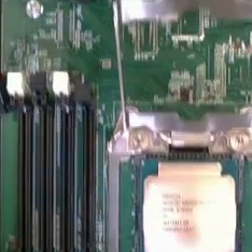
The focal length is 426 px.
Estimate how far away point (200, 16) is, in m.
0.202
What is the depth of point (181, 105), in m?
0.203
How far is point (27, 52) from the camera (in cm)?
20.4
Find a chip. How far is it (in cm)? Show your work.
Position in the image: (188, 221)
Edge pixels: (142, 215), (236, 215)
Size in pixels = 236 − 142 = 94 px
True size ≈ 4.3 cm
Depth = focal length × true size ÷ size in pixels = 426 × 4.3 ÷ 94 = 19.5 cm
